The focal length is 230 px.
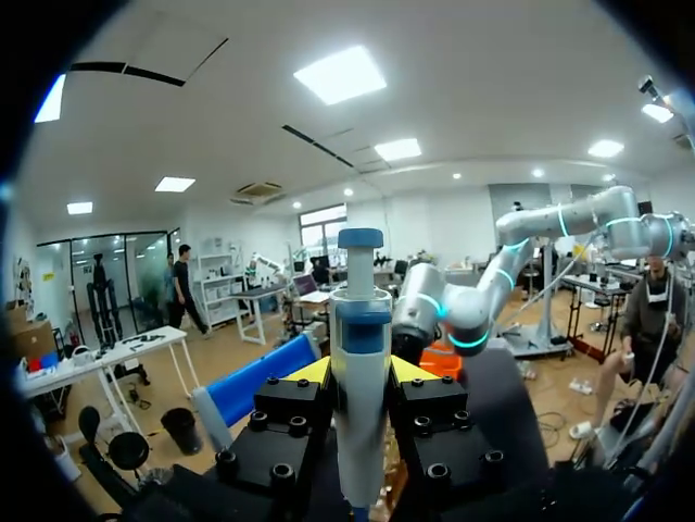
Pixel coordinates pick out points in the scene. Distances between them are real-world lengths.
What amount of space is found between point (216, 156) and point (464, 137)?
3320mm

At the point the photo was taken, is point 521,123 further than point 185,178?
No

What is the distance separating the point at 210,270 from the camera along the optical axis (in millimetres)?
4012

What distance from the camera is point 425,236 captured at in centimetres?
527.4

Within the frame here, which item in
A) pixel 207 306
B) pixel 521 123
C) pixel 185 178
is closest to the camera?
pixel 521 123

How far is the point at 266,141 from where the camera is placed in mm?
2282

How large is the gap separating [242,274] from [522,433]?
5.23 m

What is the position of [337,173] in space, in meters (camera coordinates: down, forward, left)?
(-1.760, 3.858, 0.390)

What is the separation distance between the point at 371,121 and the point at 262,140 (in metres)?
1.29

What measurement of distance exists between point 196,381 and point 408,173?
14.330 ft

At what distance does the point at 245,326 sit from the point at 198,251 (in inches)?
69.47

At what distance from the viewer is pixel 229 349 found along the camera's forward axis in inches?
111.56

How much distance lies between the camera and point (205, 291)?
12.261 feet

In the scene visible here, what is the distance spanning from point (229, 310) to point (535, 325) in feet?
17.20

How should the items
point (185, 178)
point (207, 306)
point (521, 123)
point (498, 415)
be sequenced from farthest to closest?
point (207, 306), point (185, 178), point (521, 123), point (498, 415)

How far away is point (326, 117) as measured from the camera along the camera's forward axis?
2.02 meters

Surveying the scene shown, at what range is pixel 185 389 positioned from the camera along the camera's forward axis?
1.53 m

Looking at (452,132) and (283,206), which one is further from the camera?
(283,206)

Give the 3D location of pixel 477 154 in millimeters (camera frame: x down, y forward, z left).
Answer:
(-1967, 3155, -1989)

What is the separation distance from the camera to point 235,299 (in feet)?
10.51

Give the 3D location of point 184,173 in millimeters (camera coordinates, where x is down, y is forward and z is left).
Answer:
(-1391, 2339, 2471)

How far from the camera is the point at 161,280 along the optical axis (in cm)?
399.2

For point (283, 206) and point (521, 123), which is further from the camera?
point (283, 206)
